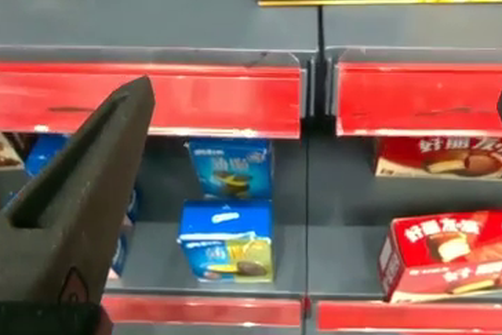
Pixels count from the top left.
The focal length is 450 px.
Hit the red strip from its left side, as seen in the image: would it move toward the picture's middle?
no
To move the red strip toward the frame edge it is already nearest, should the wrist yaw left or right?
left
